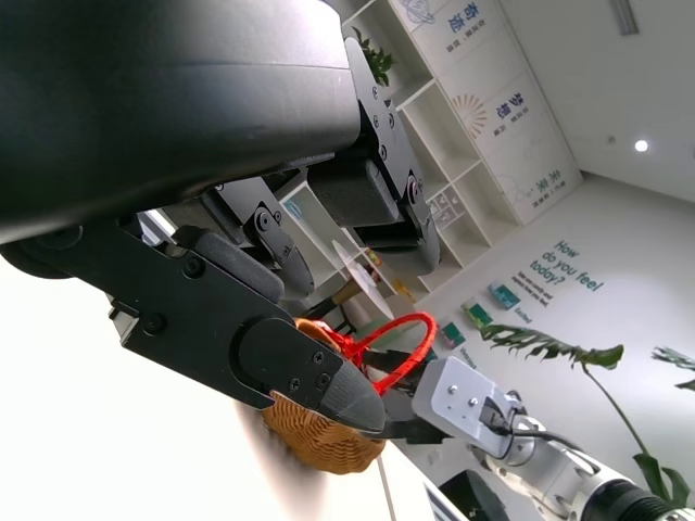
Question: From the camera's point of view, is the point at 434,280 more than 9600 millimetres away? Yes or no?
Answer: no

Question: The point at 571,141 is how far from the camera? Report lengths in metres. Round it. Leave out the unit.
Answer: 3.55

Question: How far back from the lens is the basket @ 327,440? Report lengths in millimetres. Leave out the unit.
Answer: 431

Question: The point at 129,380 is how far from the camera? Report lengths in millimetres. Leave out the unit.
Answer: 368

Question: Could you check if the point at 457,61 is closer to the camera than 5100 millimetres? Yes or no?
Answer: yes

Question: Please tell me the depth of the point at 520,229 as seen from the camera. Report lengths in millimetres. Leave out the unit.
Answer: 3845

